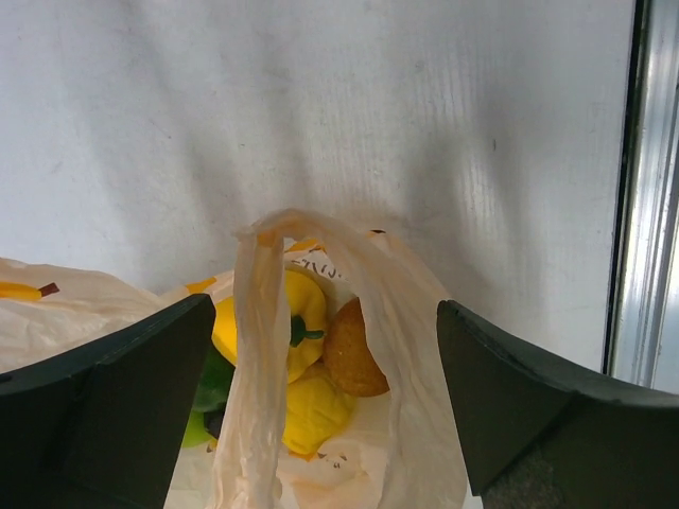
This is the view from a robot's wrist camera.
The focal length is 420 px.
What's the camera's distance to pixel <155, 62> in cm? 29.6 cm
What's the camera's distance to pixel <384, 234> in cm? 25.8 cm
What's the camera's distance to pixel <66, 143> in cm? 37.6 cm
